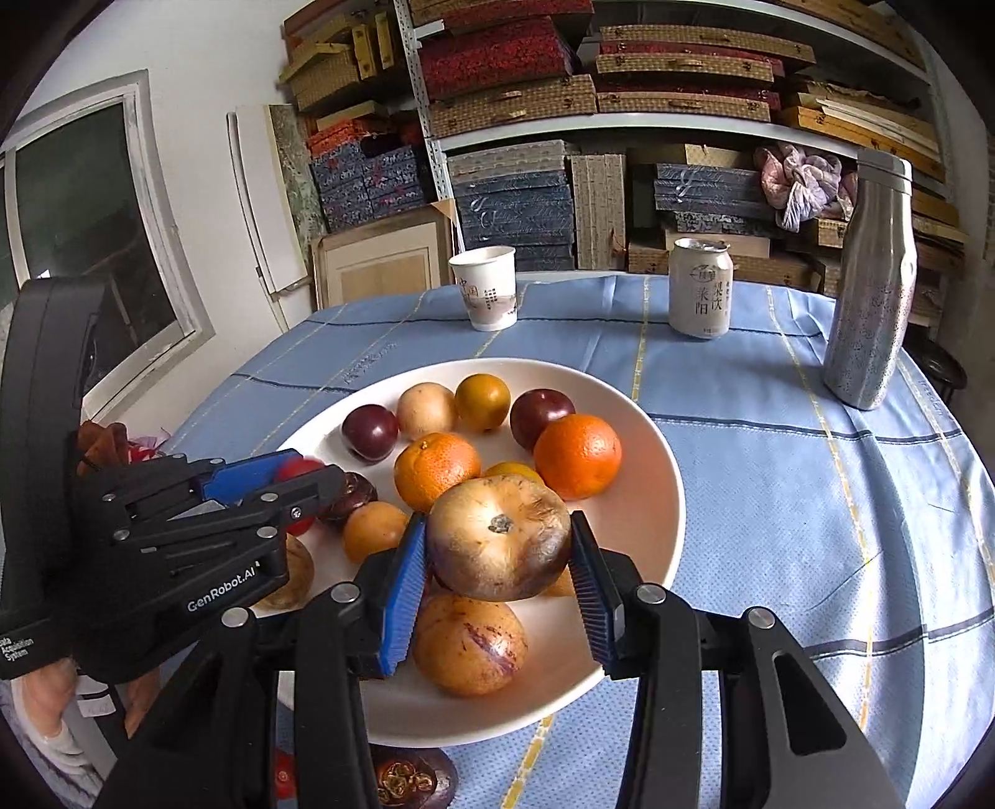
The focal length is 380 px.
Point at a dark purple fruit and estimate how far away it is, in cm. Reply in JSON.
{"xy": [371, 425], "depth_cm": 23.8}
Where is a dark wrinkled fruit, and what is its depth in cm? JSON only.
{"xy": [357, 493], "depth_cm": 20.5}
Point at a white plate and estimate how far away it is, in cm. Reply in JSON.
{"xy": [637, 518], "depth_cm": 17.2}
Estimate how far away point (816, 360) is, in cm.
27.4
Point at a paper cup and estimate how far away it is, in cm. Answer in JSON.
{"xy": [485, 271], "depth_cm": 37.1}
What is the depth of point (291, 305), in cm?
135.4
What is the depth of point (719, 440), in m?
0.226
